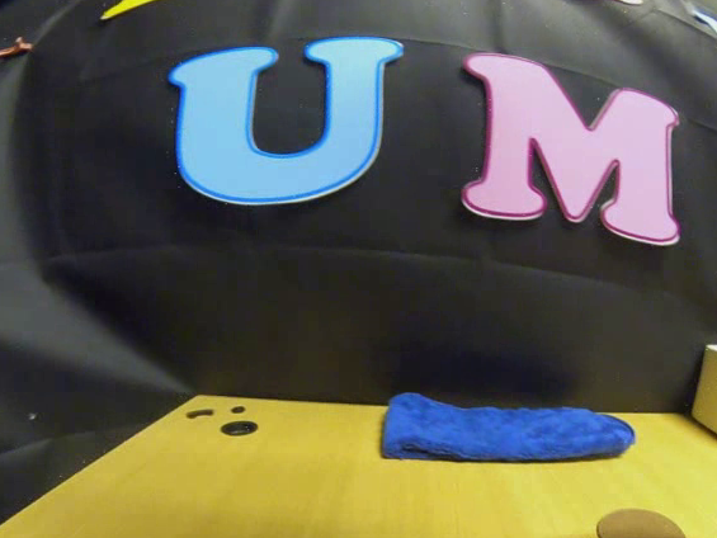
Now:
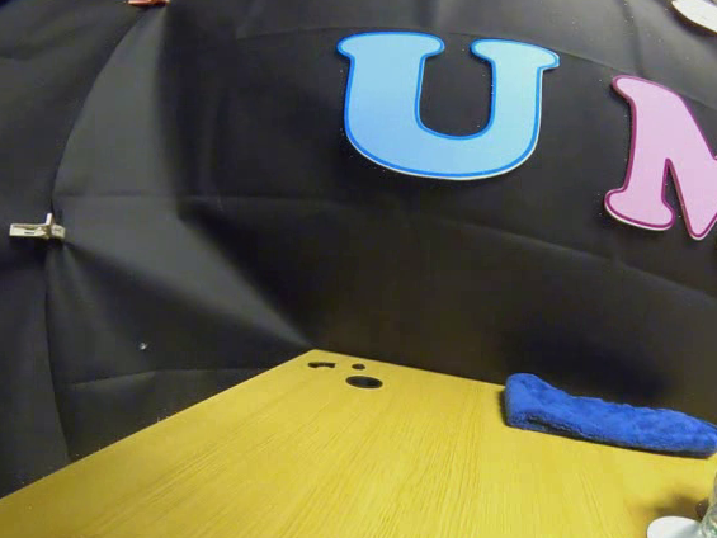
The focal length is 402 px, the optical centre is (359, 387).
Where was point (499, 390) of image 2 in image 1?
[382, 414]
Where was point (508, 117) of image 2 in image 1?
[346, 122]
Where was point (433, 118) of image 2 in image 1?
[266, 138]
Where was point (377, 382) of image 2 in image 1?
[253, 426]
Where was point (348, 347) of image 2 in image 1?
[229, 388]
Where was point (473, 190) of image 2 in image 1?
[318, 210]
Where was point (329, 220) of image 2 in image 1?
[180, 263]
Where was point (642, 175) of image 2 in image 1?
[503, 161]
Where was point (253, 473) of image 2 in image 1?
out of view
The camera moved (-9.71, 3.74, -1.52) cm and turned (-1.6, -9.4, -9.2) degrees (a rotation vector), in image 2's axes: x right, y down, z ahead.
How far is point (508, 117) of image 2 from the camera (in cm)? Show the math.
Same point in image 1: (346, 122)
Lens distortion: too large to triangulate
Estimated depth ≈ 43.8 cm
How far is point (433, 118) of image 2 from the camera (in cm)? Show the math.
Same point in image 1: (266, 138)
Lens distortion: too large to triangulate
Estimated depth ≈ 46.6 cm
